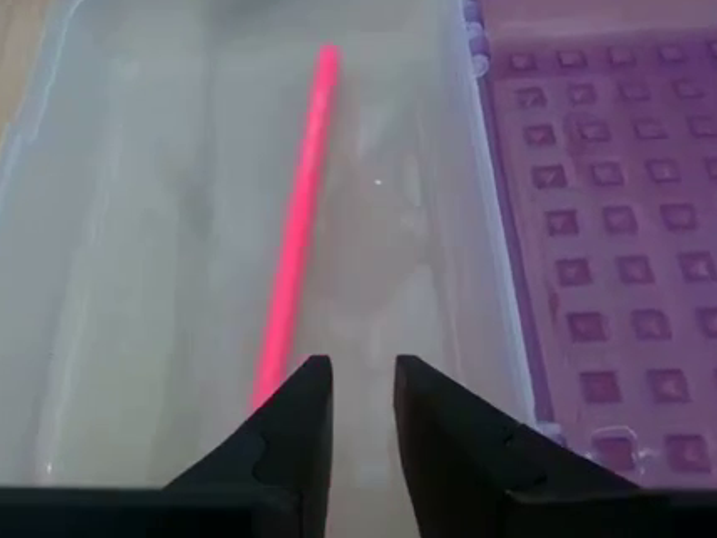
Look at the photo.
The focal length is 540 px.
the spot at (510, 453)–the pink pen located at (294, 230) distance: 11.6 cm
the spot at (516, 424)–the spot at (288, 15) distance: 17.2 cm
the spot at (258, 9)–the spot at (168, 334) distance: 12.1 cm
